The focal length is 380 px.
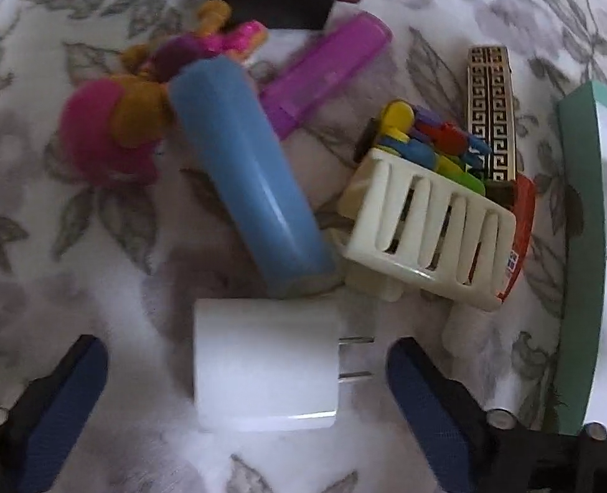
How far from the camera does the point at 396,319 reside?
0.14 m

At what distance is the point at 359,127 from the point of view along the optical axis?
5.73 inches

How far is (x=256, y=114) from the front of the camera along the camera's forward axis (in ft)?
0.29

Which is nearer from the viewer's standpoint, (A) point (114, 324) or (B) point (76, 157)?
(B) point (76, 157)

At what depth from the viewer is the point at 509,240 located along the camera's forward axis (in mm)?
103

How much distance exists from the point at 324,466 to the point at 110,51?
0.622 feet

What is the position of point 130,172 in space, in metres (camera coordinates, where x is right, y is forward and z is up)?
(-0.053, 0.108, 0.023)

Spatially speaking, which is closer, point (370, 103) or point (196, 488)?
point (196, 488)

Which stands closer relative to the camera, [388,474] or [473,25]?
[388,474]

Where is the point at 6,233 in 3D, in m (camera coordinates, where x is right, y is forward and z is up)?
(-0.114, 0.116, 0.004)

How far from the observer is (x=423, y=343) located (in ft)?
0.46

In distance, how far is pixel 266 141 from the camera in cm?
9.0

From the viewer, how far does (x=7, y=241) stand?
115 millimetres

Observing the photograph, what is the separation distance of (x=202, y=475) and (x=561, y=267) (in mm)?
183

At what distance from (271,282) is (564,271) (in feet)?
0.49

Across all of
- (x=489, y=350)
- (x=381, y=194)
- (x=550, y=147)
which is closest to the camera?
(x=381, y=194)

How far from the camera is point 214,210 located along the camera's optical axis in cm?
13.2

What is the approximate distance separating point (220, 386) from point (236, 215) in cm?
4.8

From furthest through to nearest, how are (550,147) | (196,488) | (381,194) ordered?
(550,147), (196,488), (381,194)

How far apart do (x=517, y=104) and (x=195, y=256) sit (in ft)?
0.56

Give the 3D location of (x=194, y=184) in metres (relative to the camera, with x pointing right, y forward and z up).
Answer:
(-0.039, 0.132, 0.022)

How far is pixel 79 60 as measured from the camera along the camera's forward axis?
0.422 feet
